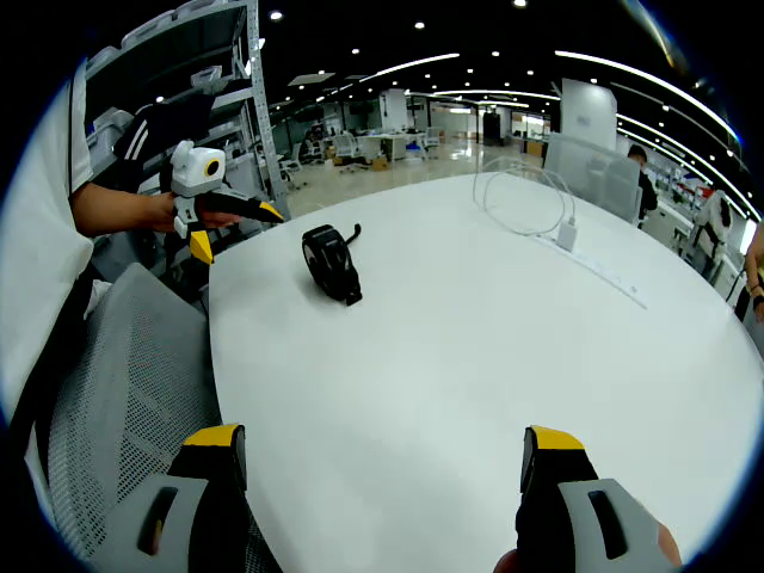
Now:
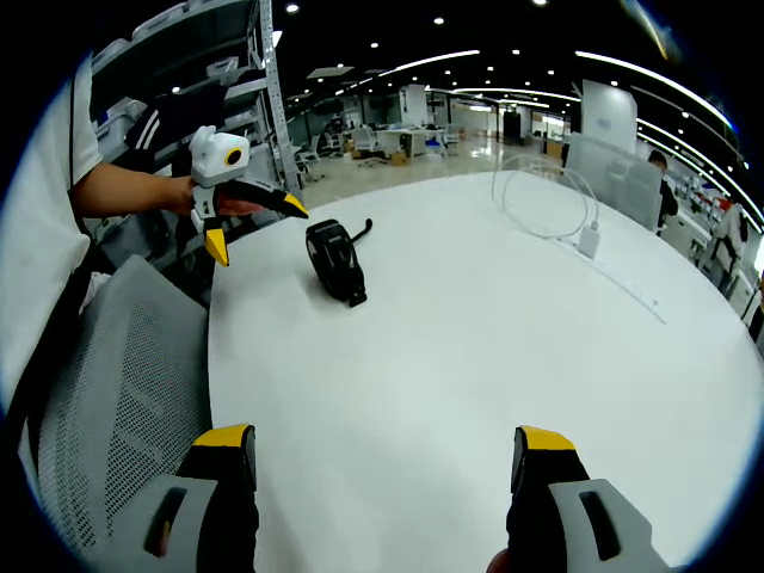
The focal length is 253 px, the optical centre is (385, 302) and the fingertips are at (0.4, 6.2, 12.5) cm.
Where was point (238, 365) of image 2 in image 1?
[239, 368]
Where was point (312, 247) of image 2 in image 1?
[309, 252]
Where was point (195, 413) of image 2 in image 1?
[203, 417]
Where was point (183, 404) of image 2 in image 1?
[189, 407]
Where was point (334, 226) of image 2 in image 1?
[330, 231]
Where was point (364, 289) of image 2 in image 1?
[360, 289]
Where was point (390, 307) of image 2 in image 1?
[384, 307]
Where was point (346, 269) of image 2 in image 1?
[342, 271]
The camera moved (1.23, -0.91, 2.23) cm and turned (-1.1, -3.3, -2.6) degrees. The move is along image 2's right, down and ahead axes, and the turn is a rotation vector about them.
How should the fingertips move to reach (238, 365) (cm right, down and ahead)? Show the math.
In image 1: (239, 368)
Lens distortion: too large to triangulate
Depth: about 24.5 cm
Right of the camera: about -16.7 cm
Down from the camera: about 7.1 cm
Offset = (right, down, depth) - fingertips = (-16.7, 7.1, 24.5) - (0.4, 6.2, 12.5) = (-17.1, 0.9, 12.0) cm
Would the fingertips close on that exact spot? no
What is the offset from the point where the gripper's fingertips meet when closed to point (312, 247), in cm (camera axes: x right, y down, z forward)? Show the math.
In image 1: (309, 252)
Lens distortion: small
Without the rotation = (309, 252) rotated by (1.1, 3.3, 2.6) degrees = (327, 245)
Shift in x = 327 - 312 = 15 px
Pixels from centre = 327 - 385 = -58 px
Depth = (focal length * move right - pixels from centre * move ahead) / shift = (253 * 1.23 - (-58) * 2.23) / 15 = (311.19 - (-129.34)) / 15 = 440.53 / 15 = 29.4 cm
Right of the camera: about -9.0 cm
Down from the camera: about -6.7 cm
Offset = (right, down, depth) - fingertips = (-9.0, -6.7, 29.4) - (0.4, 6.2, 12.5) = (-9.4, -12.9, 16.9) cm
Would the fingertips close on that exact spot? no
